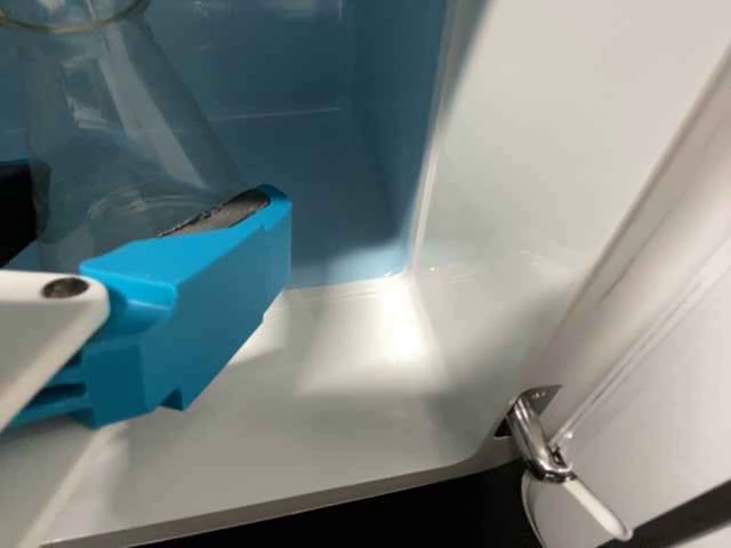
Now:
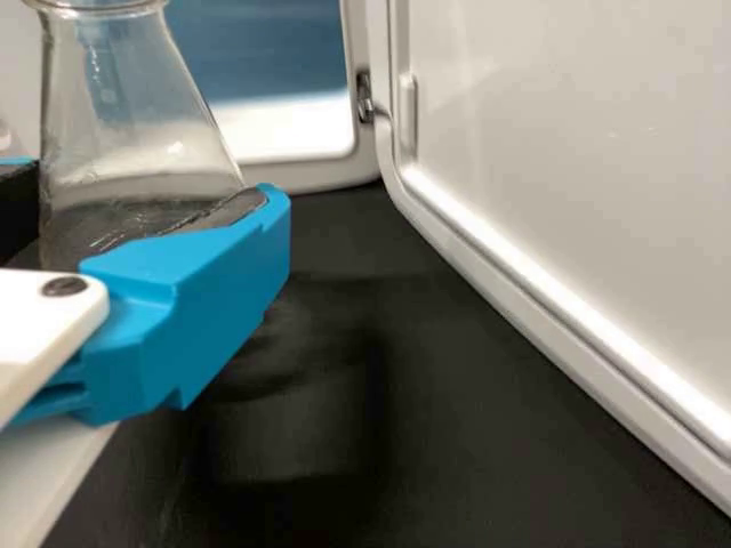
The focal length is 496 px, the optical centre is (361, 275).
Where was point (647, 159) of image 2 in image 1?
out of view
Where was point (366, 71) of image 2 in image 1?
[553, 389]
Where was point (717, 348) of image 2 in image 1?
out of view
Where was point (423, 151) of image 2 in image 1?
out of view
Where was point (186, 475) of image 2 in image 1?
out of view
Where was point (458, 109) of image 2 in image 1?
out of view
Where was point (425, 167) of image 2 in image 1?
out of view
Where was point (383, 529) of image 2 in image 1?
out of view
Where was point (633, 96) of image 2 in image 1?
out of view
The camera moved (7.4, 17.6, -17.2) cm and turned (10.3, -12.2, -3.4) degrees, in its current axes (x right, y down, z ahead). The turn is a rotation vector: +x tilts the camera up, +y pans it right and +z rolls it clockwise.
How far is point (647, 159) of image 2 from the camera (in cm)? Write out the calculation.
In image 1: out of view, so can't triangulate
Depth by eye ≈ 14.3 cm
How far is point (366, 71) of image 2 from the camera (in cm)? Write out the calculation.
In image 1: (553, 389)
Lens distortion: small
Corrected for the turn = (553, 389) rotated by (-10.3, 12.2, 3.4) degrees = (695, 526)
Shift in y = 526 − 71 = 455 px
Pixels from centre = 526 − 275 = 251 px
Depth = (focal length × move down − pixels from centre × move ahead) ÷ shift = (496 × 17.6 − 251 × (-17.2)) ÷ 455 = (8729.6 − (-4317.2)) ÷ 455 = 13046.8 ÷ 455 = 28.7 cm
